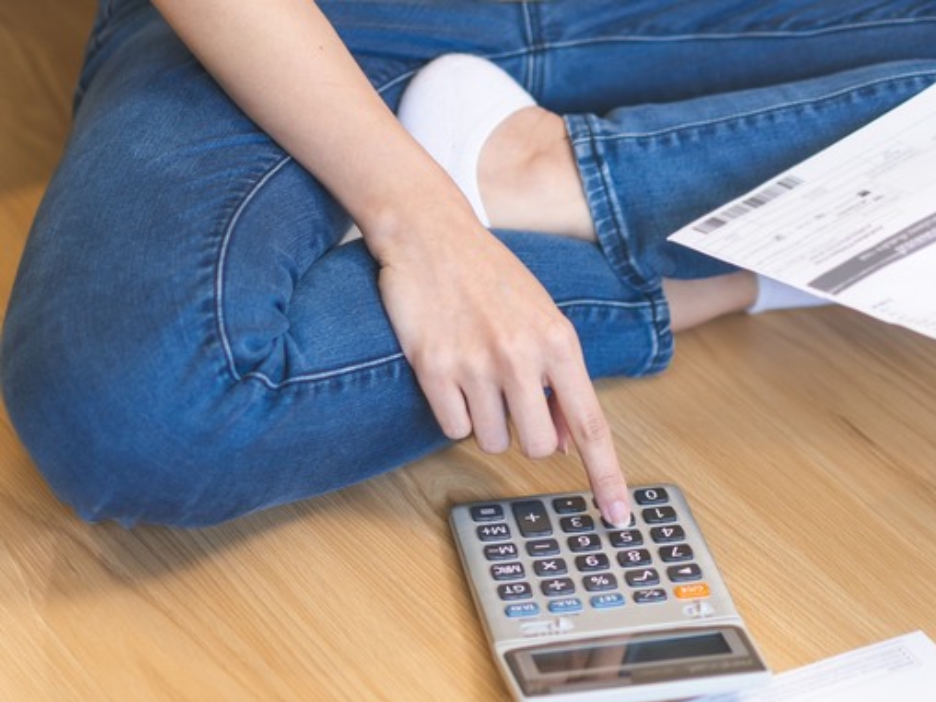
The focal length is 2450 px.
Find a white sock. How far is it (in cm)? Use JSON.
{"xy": [459, 115], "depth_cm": 127.9}
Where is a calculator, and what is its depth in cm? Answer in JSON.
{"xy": [601, 603], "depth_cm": 112.8}
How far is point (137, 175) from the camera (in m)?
1.171
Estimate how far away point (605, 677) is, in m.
1.088
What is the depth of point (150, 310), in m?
1.112
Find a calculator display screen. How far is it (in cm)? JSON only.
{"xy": [632, 660], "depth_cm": 109.9}
